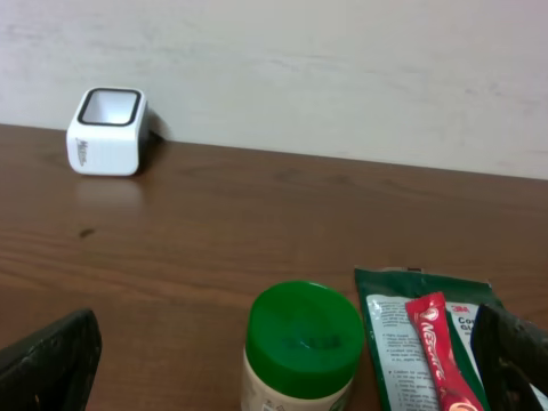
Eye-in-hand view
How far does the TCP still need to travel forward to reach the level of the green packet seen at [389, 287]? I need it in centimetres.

Approximately 22 centimetres.

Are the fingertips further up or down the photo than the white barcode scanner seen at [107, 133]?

The fingertips are further down in the photo.

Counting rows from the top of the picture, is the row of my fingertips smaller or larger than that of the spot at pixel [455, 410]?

The row number is smaller for the fingertips.

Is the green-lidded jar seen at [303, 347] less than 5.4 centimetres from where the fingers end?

nope

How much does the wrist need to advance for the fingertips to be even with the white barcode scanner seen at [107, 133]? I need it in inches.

About 15 inches along the axis.

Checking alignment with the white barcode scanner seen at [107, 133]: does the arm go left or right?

Going by the photo, left.

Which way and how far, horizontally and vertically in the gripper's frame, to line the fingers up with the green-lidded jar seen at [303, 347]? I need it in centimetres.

You'd move 1 centimetre right and 8 centimetres down.

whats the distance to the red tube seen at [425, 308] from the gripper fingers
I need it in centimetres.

25 centimetres, roughly.

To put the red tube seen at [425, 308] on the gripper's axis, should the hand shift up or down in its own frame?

You'd move down.

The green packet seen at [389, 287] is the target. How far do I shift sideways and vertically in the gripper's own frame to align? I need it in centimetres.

Move 11 centimetres right and 15 centimetres down.

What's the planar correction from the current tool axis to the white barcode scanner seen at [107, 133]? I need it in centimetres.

Move 22 centimetres left and 4 centimetres down.

